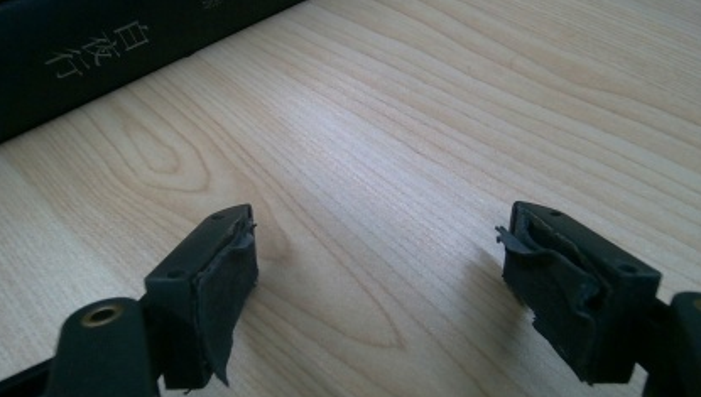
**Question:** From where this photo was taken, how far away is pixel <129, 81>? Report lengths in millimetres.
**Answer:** 141 mm.

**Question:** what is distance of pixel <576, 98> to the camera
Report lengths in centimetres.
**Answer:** 13.9 cm.

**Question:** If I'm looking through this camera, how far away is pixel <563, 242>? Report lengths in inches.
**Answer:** 2.7 in.

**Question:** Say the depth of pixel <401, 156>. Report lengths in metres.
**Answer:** 0.126 m.

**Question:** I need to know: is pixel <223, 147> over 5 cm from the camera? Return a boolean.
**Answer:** True

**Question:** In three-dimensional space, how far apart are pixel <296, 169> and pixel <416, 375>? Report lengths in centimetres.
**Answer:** 7.1 cm.

